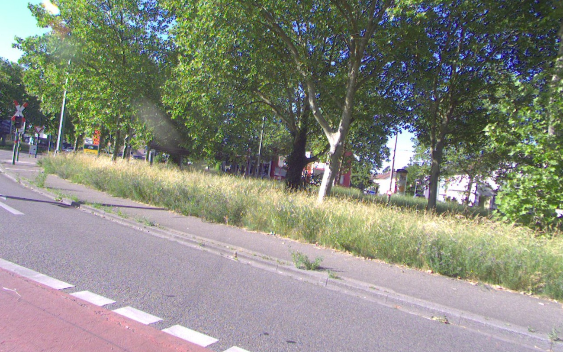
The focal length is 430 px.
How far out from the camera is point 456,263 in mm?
8251

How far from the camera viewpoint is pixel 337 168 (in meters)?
21.1

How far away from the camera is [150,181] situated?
47.7ft

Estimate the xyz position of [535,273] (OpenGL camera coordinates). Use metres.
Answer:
(4.48, -1.66, -7.89)

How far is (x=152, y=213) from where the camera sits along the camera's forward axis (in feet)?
39.5

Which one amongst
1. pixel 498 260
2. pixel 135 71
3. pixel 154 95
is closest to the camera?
pixel 498 260

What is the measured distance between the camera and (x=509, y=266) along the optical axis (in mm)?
8182

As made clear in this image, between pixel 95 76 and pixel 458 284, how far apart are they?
20895 millimetres

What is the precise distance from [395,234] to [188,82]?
35.0ft

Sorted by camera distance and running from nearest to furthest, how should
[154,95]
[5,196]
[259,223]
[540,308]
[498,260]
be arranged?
[540,308] → [498,260] → [259,223] → [5,196] → [154,95]

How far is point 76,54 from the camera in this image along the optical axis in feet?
73.3

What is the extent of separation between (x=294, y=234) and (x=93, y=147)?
4637 cm

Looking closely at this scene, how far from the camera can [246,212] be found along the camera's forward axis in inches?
472

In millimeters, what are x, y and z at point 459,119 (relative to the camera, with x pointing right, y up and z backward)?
(14027, 4272, -34980)

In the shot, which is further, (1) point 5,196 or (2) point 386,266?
(1) point 5,196

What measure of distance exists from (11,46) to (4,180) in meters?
9.06

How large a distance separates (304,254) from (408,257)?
2.11 metres

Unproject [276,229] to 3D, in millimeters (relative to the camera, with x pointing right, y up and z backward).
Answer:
(-127, -1290, -10644)

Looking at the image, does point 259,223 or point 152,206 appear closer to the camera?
point 259,223

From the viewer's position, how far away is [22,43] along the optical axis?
21849mm

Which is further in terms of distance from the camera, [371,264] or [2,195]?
[2,195]

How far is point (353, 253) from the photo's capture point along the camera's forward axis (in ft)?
30.3

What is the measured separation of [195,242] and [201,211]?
353 cm
